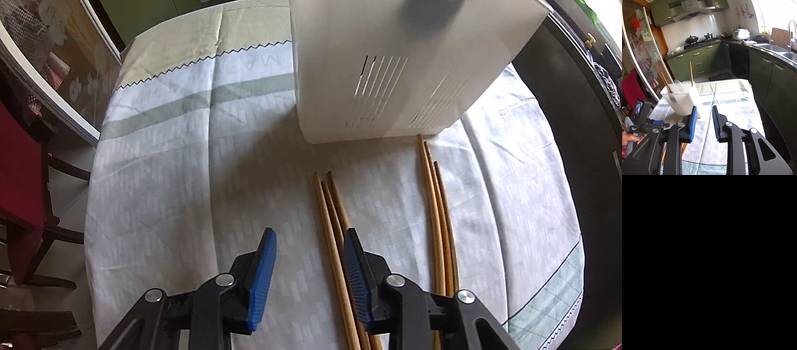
(1) For this image, is the camera closer to pixel (753, 80) or not, when compared with the white spoon at (678, 83)? True or false?
Solution: false
(2) What distance separates the white spoon at (678, 83) from pixel (753, 80)?
Solution: Going straight from the white spoon at (678, 83) to pixel (753, 80) covers 1041 mm.
(3) Along the viewing direction, how far away is pixel (733, 87)?
Solution: Pixel (733, 87) has a depth from the camera of 461 mm.
(4) Looking at this photo, is the basket at (682, 99) or pixel (660, 43) farther from where the picture was taken?
Solution: Out of the basket at (682, 99) and pixel (660, 43), the one further from the camera is pixel (660, 43).
(5) What is the Euclidean distance between pixel (733, 87) and the basket at (682, 99)?
Solution: The vector from pixel (733, 87) to the basket at (682, 99) has a length of 299 mm.
(6) depth from camera for pixel (657, 150)
Solution: Seen from the camera, pixel (657, 150) lies at a depth of 43 mm.
(7) Tell me how far into the scene pixel (679, 78) sits, measured from the camera.
Solution: The estimated depth of pixel (679, 78) from the camera is 1869 mm.
(8) Is distance camera to pixel (762, 101) smaller than 400 mm? True or false?
Solution: false
